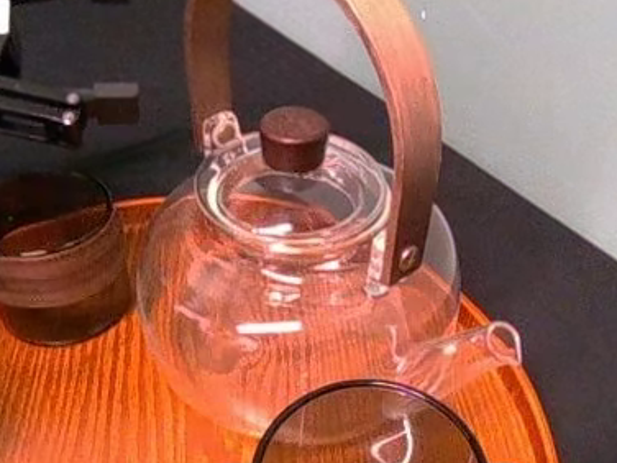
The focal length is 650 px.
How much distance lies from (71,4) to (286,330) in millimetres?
585

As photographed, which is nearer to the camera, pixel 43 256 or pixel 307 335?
pixel 307 335

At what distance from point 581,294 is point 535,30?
0.160 m

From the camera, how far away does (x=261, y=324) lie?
0.243 meters

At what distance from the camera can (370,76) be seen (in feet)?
1.790

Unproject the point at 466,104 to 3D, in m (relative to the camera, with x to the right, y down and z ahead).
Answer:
(0.112, -0.089, 0.459)

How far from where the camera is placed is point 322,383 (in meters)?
0.243

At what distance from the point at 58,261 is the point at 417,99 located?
17.9 cm

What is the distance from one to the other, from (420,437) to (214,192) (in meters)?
0.130

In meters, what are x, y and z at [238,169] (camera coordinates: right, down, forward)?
(-0.028, -0.024, 0.268)

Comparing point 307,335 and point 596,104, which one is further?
point 596,104

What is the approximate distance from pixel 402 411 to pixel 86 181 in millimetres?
216

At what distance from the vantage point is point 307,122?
0.251 m

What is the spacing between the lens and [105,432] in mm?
281

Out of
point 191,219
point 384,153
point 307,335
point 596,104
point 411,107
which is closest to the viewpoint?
point 411,107

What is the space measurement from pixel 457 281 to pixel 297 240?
0.077m

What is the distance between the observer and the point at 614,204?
0.375 m

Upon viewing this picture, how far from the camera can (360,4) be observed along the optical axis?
19.3cm

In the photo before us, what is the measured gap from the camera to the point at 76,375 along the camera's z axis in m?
0.308

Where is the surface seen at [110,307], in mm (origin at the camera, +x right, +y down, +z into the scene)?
(-98, 38, 324)

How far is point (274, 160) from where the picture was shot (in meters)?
0.249

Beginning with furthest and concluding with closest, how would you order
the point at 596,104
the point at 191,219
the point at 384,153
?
the point at 384,153 > the point at 596,104 > the point at 191,219

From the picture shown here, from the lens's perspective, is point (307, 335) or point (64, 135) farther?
point (64, 135)
